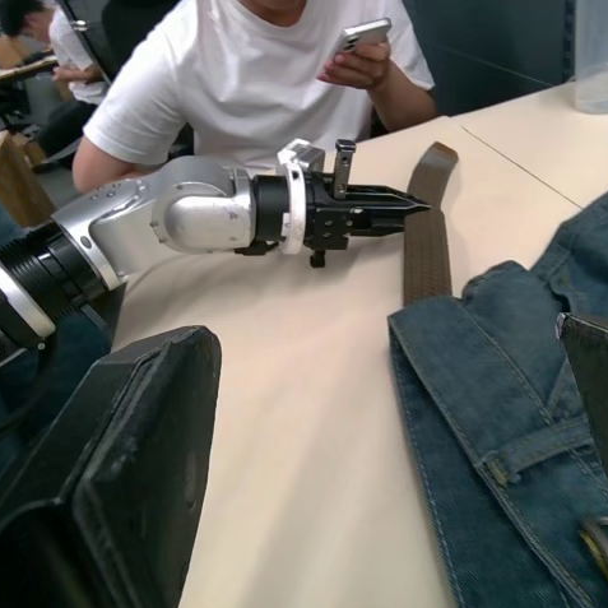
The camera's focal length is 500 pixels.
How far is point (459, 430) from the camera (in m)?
0.247
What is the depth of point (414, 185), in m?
0.468
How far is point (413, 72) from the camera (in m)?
0.816
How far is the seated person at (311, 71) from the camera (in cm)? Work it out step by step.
Physical size ≈ 50.1 cm
Edges: (104, 100), (423, 56)
Apparent size = √((423 - 104)² + (100 - 56)²) = 322 px
Distance from the camera = focal length × physical size / apparent size = 500 × 50.1 / 322 = 77.8 cm
